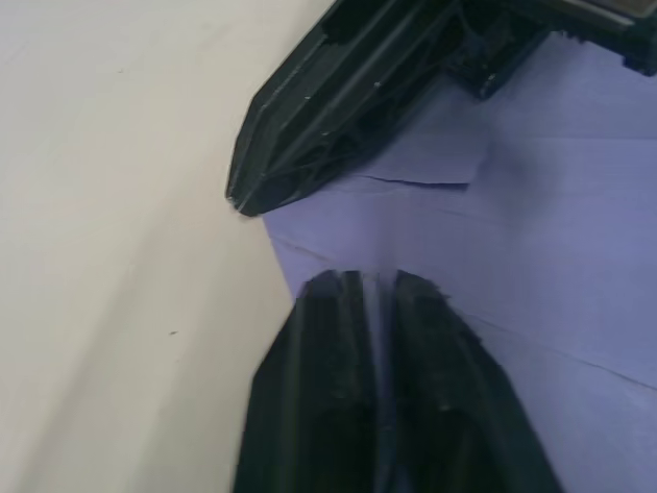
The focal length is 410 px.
Which is closer to where the photo was taken from, pixel (376, 475) or pixel (386, 214)?
Answer: pixel (376, 475)
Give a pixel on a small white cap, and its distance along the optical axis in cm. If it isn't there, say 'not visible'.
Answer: not visible
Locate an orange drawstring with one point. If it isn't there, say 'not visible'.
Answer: not visible
Where in the image can you see the purple paper? If it isn't there, say 'not visible'.
Answer: (558, 260)
